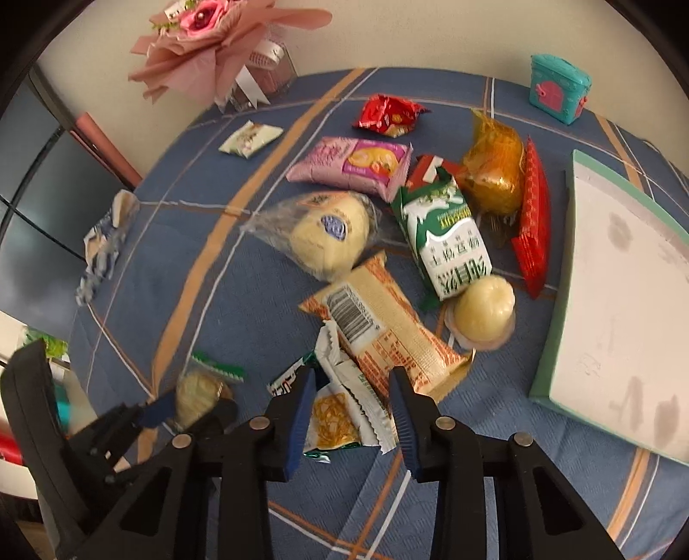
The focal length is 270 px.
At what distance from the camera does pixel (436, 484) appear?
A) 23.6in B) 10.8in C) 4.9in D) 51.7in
C

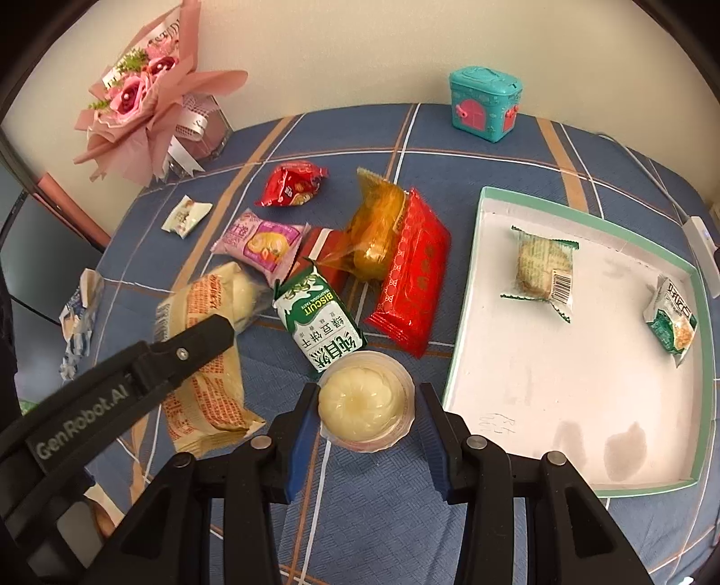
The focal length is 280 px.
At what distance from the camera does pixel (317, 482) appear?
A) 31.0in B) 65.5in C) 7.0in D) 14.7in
C

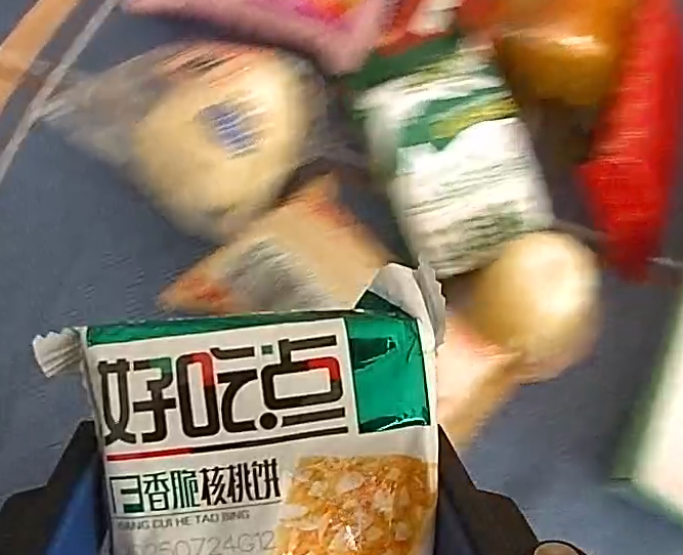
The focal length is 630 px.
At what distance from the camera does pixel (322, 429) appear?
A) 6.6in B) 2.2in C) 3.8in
C

